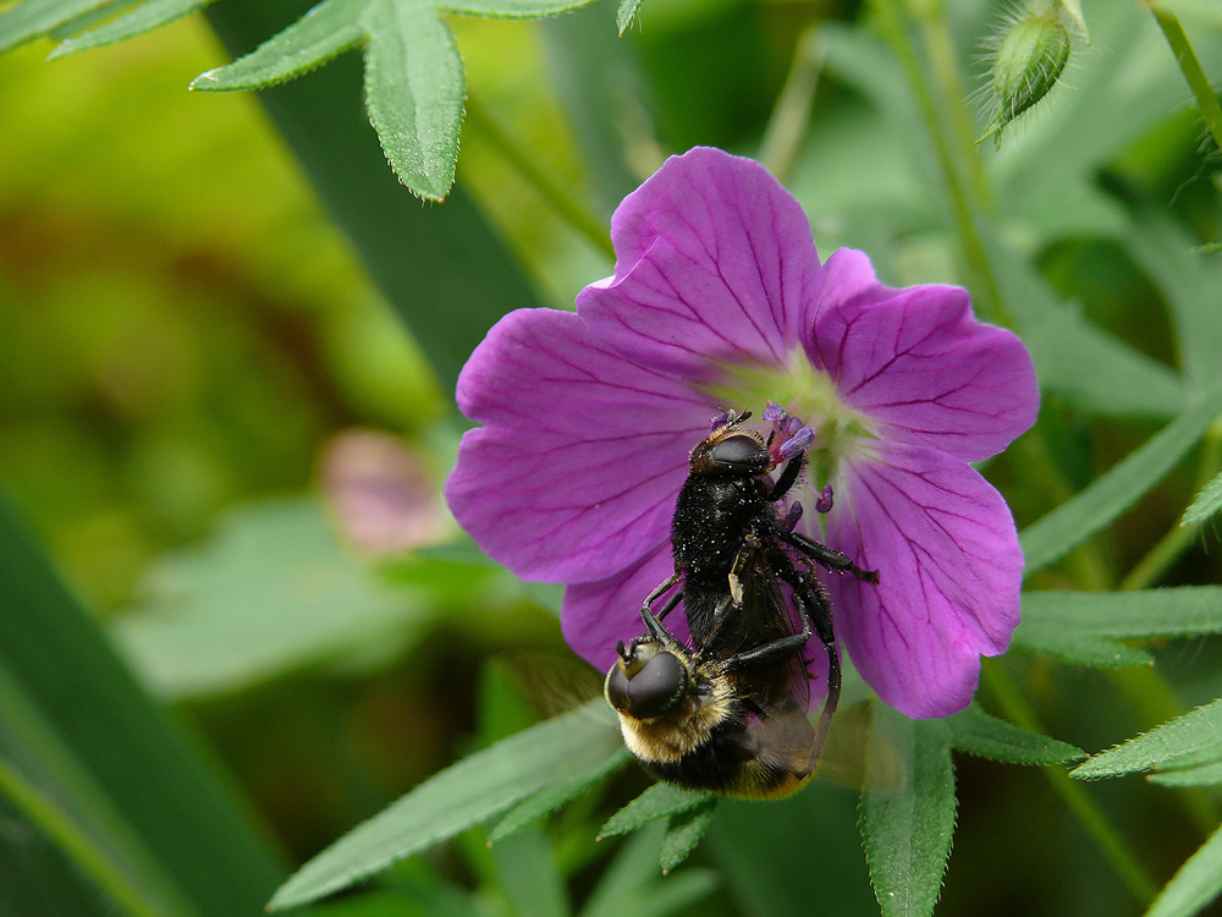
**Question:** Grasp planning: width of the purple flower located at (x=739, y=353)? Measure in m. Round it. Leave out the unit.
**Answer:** 0.03

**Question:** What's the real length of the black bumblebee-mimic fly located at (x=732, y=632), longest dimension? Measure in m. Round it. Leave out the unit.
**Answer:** 0.02

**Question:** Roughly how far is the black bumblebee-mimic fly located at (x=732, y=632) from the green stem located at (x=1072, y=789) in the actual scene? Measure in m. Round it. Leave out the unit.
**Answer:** 0.02

